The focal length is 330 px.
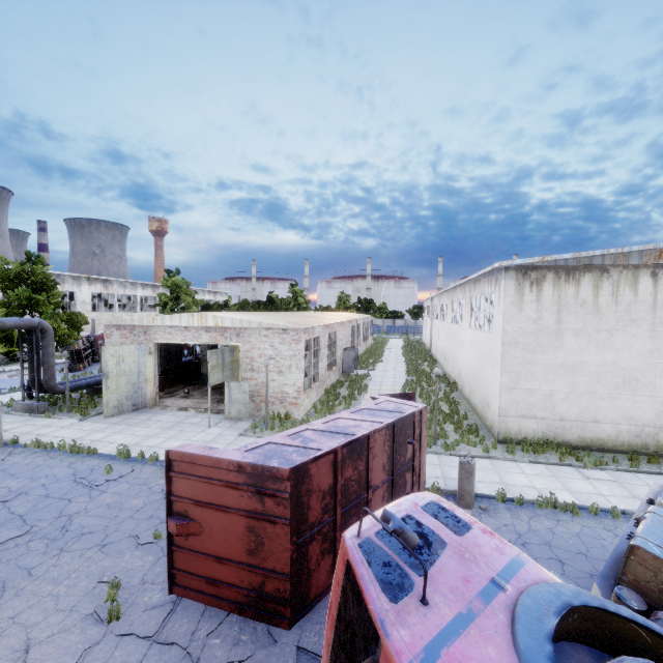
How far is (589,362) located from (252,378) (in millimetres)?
16178

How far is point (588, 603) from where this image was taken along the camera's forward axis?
3395 mm

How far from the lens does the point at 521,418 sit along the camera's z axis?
48.6ft

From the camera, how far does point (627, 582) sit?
4305 millimetres

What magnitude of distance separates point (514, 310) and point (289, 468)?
12835mm

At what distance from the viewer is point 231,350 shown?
17969 millimetres

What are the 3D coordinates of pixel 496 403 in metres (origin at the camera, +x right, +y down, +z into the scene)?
(7.63, 3.32, 15.30)

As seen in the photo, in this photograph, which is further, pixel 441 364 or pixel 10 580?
pixel 441 364

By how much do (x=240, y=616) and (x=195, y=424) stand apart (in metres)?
12.1

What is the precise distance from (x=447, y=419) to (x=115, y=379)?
18109mm

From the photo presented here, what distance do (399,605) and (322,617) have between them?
173 inches

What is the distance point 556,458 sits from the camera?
44.8 feet

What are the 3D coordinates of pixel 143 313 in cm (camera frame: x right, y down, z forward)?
(-2926, -282, 5159)

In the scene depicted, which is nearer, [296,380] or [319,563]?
[319,563]

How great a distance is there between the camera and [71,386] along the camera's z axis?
20375 mm

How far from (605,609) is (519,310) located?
13.0 meters

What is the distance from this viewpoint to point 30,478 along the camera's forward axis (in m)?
11.6

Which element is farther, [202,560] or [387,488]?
[387,488]

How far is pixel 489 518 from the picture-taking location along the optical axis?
9.62m

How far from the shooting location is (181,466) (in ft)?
21.8

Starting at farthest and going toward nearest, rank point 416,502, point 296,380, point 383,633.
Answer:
point 296,380 > point 416,502 > point 383,633

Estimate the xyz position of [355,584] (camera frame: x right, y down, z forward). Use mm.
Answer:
(345, 3585, 4691)

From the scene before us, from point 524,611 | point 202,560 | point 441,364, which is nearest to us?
point 524,611
